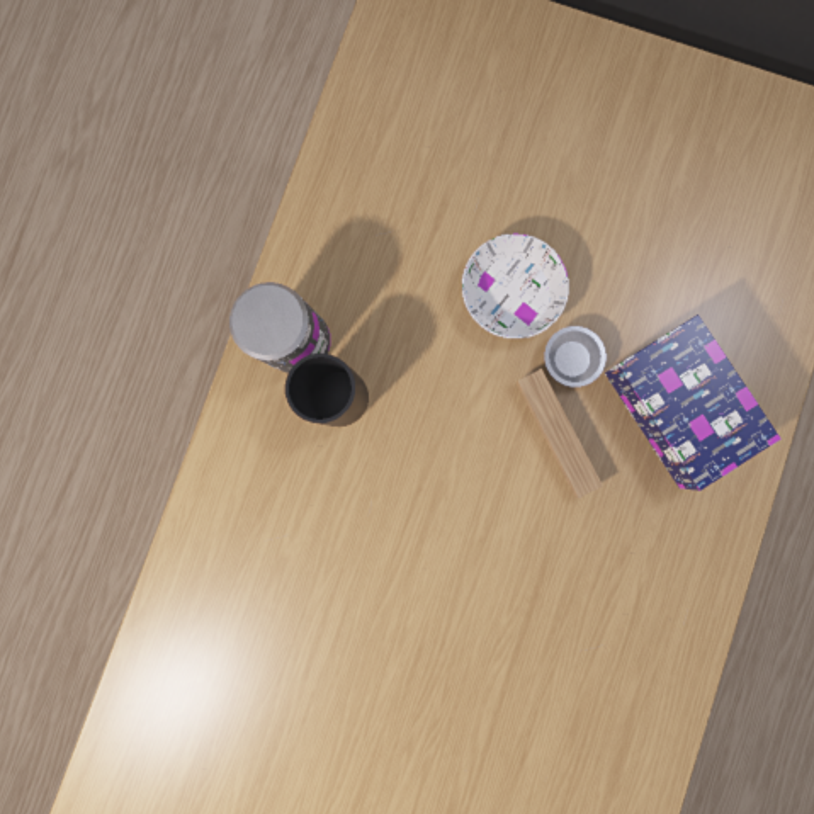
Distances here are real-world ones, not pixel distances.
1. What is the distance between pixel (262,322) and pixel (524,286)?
282 mm.
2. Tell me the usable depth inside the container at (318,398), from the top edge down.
92 mm.
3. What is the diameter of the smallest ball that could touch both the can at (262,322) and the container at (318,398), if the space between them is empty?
7 mm.
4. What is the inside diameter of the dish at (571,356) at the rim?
56 mm.
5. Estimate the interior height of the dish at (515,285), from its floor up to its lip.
29 mm.
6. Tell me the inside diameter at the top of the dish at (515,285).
110 mm.
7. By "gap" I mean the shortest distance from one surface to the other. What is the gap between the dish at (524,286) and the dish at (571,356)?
12 mm.
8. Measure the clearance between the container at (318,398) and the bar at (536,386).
162 mm.
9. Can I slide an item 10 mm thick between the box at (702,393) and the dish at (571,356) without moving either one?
No.
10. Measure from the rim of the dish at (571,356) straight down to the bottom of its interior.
17 mm.
